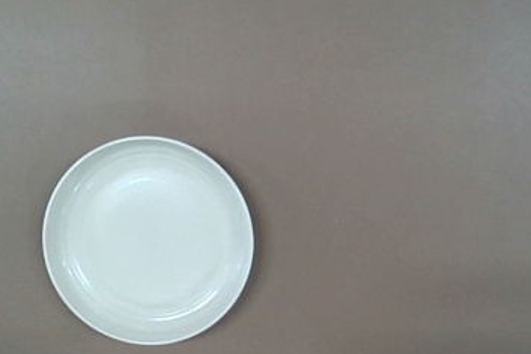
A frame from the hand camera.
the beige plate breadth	202 mm.
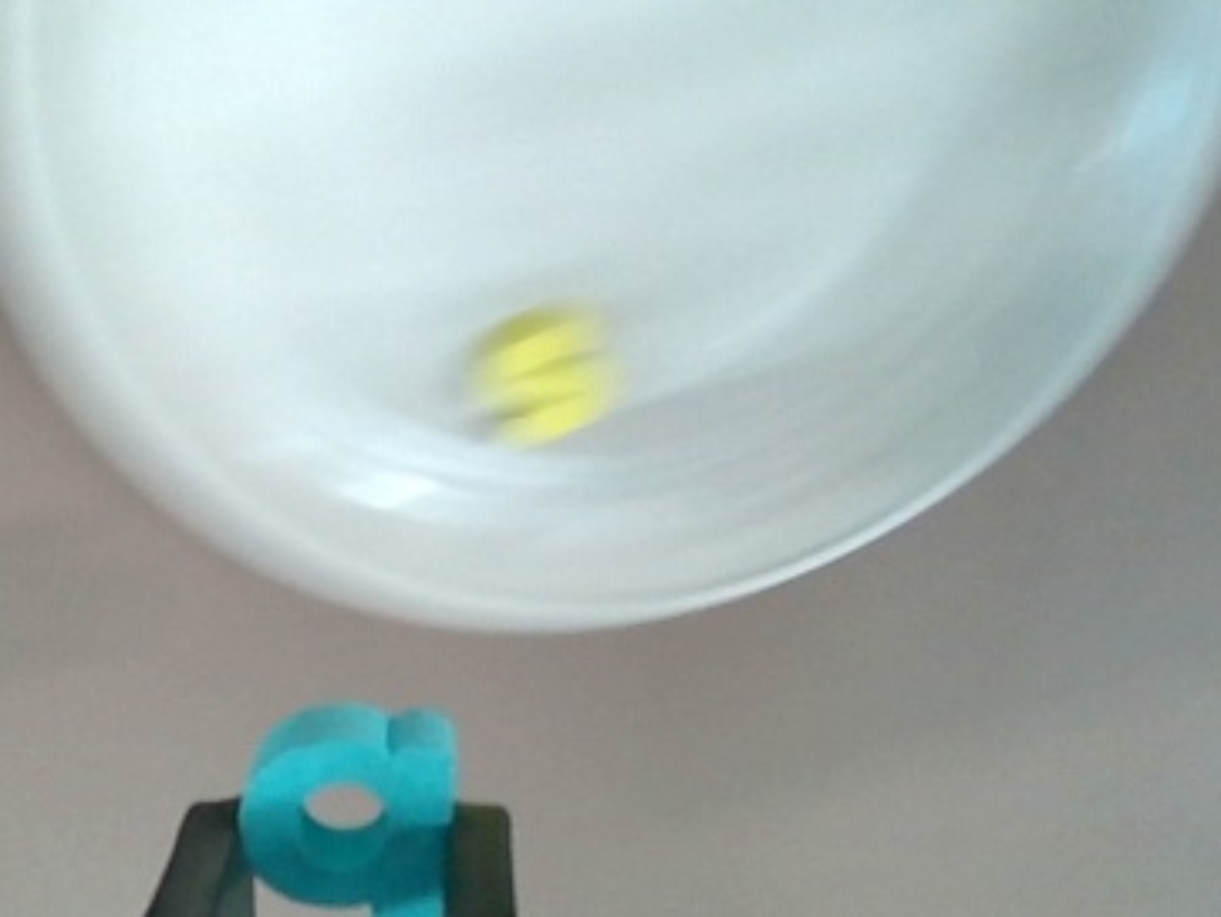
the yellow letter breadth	27 mm.
